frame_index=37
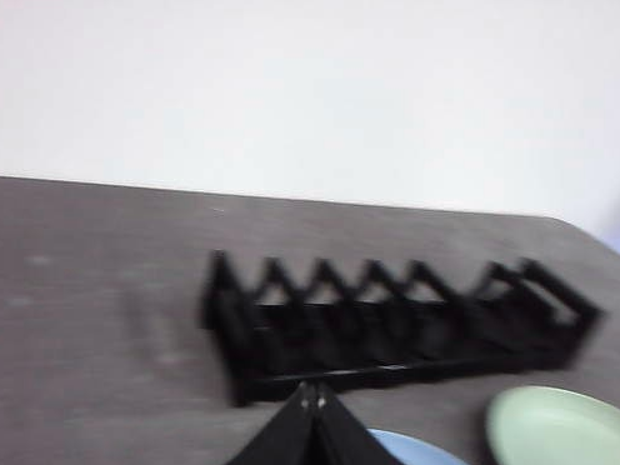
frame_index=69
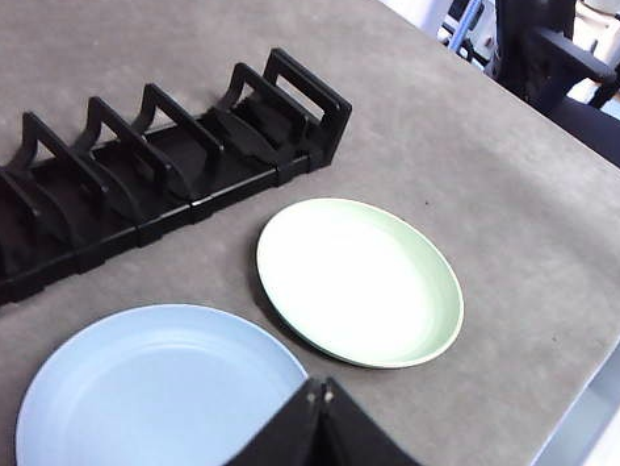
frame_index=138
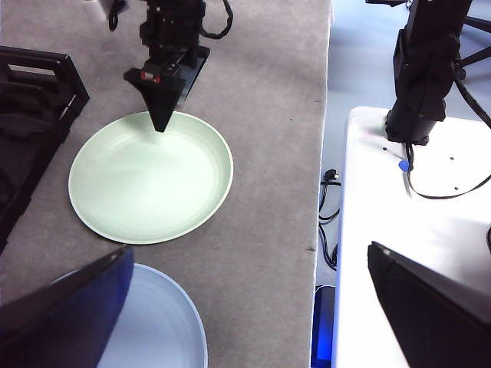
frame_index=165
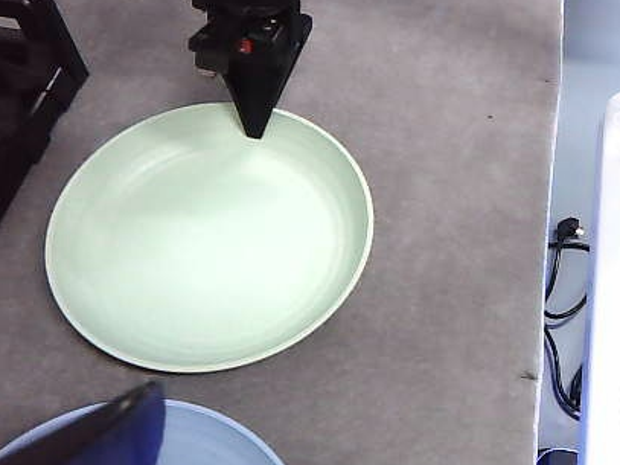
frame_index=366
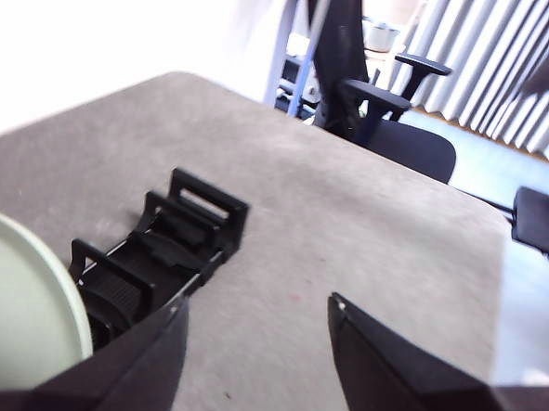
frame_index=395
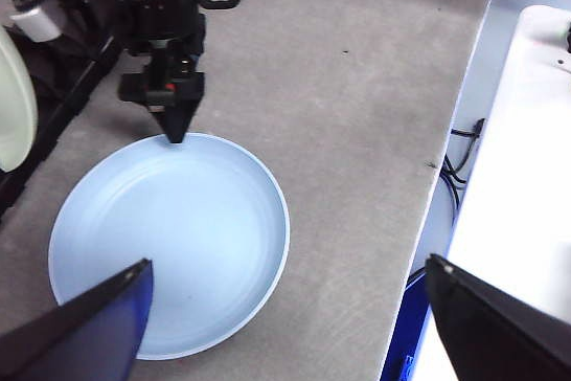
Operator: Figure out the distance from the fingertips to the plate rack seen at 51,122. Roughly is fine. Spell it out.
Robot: forty-one centimetres
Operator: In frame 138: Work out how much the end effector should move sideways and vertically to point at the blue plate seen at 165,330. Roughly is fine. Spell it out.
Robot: left: nine centimetres; down: nineteen centimetres
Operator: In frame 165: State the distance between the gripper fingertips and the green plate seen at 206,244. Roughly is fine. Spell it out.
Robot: thirty-four centimetres
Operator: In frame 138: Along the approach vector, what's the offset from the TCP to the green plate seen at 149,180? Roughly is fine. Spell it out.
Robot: thirty-one centimetres
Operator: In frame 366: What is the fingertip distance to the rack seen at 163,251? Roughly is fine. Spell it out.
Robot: forty-one centimetres
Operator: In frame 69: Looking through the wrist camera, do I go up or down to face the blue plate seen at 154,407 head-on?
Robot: down
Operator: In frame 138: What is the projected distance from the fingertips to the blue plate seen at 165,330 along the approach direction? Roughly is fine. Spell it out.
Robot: sixteen centimetres
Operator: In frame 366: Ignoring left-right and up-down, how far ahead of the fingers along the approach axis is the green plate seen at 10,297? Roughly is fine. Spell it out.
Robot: sixteen centimetres
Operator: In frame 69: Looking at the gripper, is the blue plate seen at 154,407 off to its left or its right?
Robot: left
